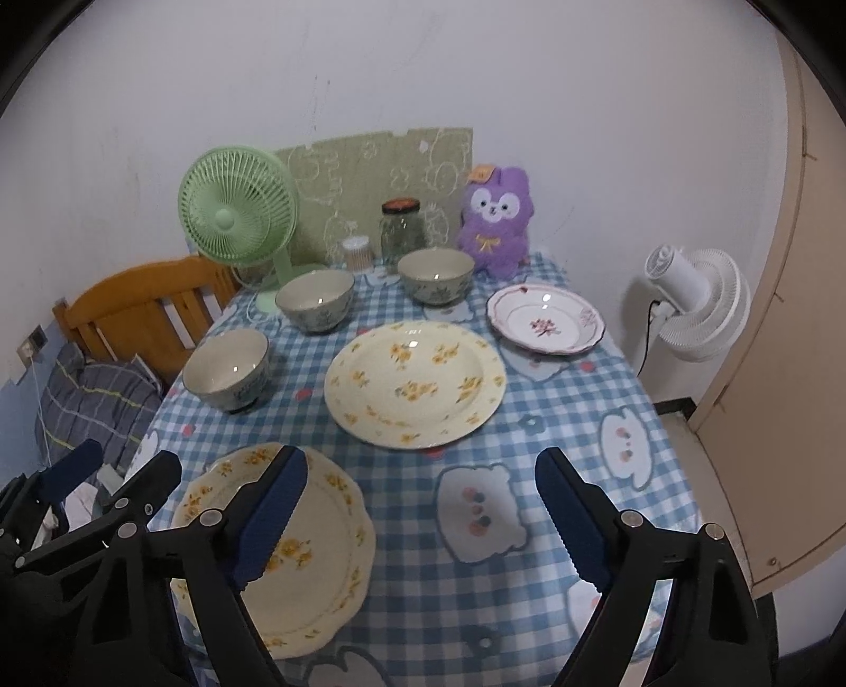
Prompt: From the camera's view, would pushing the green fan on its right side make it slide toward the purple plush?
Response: no

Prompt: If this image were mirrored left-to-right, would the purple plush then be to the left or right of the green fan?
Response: left

